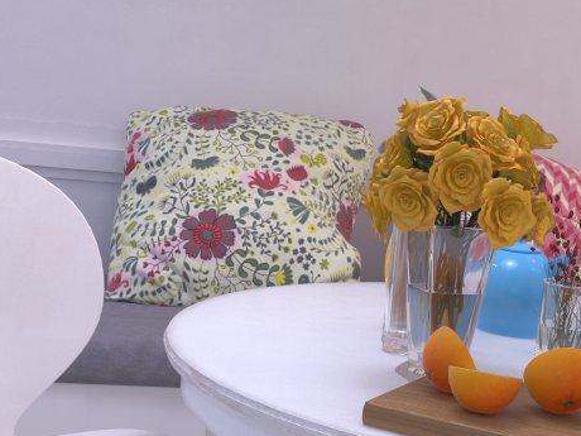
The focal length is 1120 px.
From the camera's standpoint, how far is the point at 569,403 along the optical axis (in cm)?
112

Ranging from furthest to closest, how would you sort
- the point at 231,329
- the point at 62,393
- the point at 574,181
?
the point at 574,181 → the point at 62,393 → the point at 231,329

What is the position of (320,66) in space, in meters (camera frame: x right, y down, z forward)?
(0.08, -0.38, 2.87)

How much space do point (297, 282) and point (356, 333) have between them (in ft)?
2.70

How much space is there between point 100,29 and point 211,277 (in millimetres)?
753

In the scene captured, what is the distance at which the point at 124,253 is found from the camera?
243 cm

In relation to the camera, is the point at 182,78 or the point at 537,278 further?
the point at 182,78

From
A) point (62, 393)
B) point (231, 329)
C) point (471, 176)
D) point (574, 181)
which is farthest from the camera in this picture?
point (574, 181)

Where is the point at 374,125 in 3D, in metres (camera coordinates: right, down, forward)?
(0.22, -0.24, 2.91)

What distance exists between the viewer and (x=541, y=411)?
1.15 m

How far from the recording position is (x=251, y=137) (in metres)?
2.56

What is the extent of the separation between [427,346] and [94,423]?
1.10m

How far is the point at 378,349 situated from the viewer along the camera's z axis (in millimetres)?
1494

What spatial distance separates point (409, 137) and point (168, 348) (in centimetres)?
42

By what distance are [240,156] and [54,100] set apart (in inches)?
21.3

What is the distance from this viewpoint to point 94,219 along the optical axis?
2.82 meters

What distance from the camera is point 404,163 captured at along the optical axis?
1.30 metres

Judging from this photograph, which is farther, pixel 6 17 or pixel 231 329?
pixel 6 17

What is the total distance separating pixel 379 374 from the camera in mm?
1353

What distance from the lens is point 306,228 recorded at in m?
2.44

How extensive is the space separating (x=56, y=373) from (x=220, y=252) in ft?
2.67

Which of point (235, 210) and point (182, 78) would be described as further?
point (182, 78)

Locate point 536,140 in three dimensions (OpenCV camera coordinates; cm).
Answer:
(30, -9, 134)
